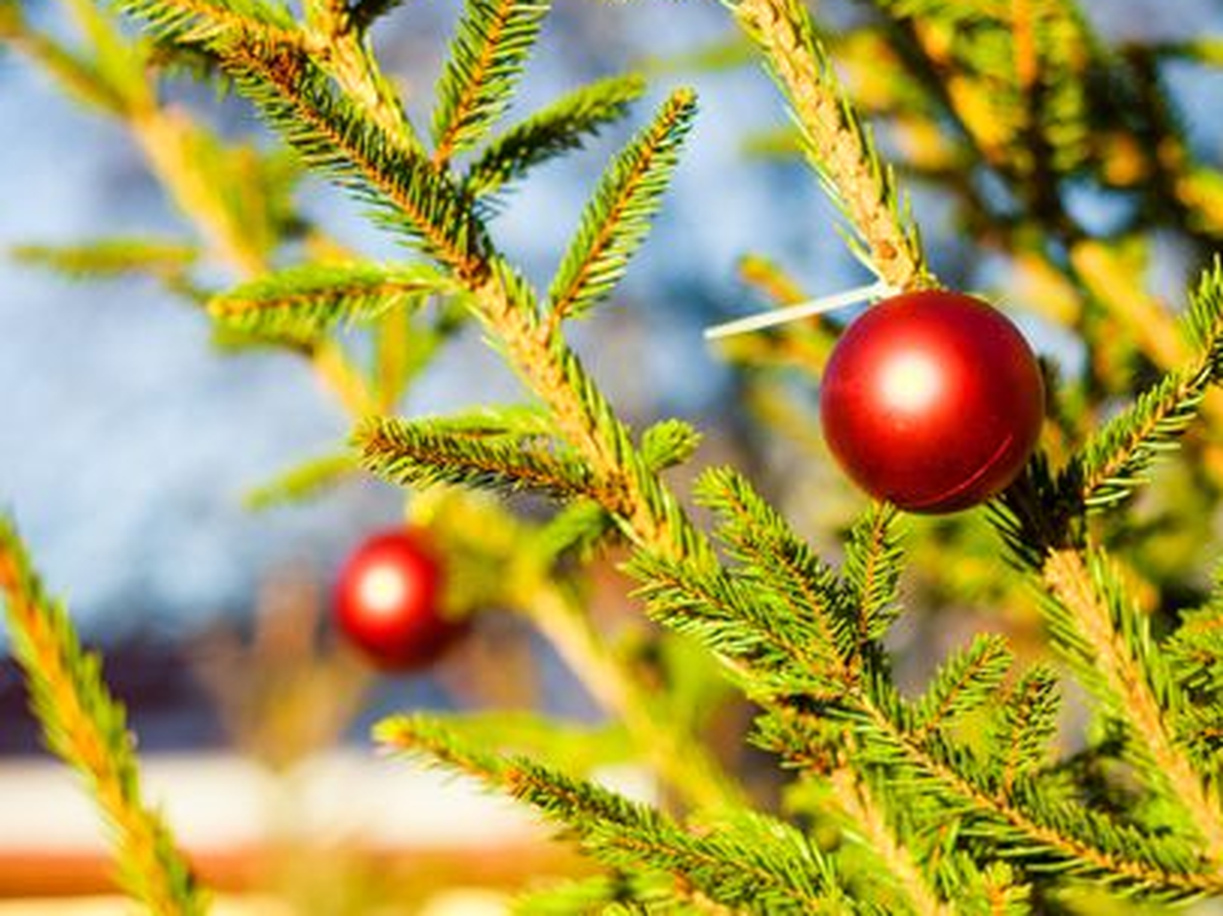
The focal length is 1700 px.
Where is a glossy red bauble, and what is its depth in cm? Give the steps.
Position in the image: (932, 402)
Edge pixels: (823, 372), (1037, 432)
Apparent size = √((1037 − 823)² + (432 − 372)²) = 222 px
Real size ≈ 5.9 cm
Distance from the camera = focal length × real size / apparent size = 1700 × 5.9 / 222 = 45.2 cm
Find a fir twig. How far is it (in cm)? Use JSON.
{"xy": [498, 25], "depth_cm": 47.1}
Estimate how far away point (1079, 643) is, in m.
0.47
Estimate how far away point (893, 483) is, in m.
0.46
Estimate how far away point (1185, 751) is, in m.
0.45
